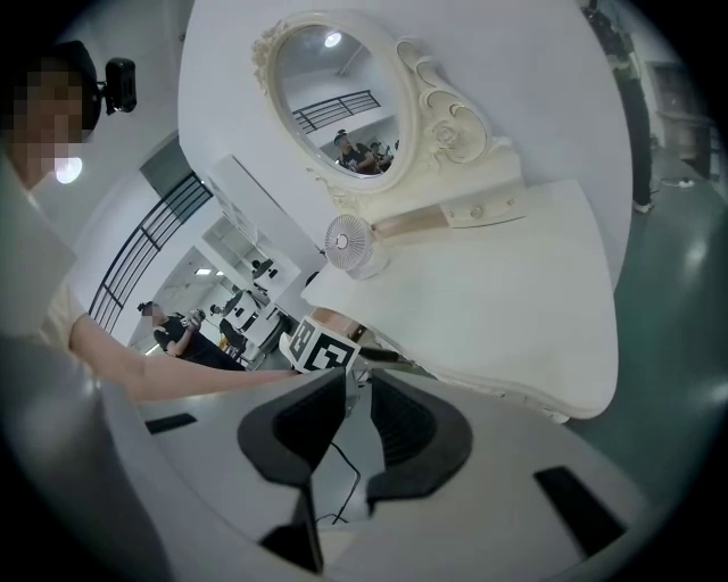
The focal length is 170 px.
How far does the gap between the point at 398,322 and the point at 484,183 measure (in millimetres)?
299

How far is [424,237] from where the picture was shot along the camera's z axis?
439mm

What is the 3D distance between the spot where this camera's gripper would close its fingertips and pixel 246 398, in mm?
64

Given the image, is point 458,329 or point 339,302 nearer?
point 458,329

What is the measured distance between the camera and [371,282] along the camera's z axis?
1.512 feet

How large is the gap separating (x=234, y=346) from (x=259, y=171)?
9.209ft

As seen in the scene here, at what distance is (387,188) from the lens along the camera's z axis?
1.693 feet

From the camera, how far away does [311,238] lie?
4.661 ft

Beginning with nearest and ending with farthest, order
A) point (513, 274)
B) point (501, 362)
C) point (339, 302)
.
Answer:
point (501, 362) → point (513, 274) → point (339, 302)

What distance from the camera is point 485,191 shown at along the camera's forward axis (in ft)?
0.813

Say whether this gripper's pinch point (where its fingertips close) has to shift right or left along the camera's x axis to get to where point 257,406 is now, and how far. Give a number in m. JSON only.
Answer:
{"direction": "left", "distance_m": 0.036}

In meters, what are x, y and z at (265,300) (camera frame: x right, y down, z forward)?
(-1.881, 0.252, 3.092)

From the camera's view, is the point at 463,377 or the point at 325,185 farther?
the point at 325,185

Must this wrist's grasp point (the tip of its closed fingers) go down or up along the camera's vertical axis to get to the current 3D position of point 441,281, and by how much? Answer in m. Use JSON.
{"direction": "up", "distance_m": 0.065}

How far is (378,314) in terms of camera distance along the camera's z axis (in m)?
0.357

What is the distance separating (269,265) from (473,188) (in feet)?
9.763

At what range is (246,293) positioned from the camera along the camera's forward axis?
2.496 metres

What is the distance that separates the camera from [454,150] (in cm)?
30.6

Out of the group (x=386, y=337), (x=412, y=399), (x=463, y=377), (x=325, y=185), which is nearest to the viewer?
(x=412, y=399)

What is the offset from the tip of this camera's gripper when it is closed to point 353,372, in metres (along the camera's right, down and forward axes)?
(-0.006, 0.071, 0.130)

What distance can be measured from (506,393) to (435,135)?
1.620ft

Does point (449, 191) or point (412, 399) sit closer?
point (412, 399)

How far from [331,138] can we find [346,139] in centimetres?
7.3

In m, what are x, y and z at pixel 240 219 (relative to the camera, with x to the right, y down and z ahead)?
(-1.172, -0.654, 1.395)

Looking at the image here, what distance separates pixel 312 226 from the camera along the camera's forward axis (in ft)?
4.040

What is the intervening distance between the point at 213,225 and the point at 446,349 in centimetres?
422.9

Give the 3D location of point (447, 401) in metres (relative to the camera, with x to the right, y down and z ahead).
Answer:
(0.039, 0.052, 0.065)
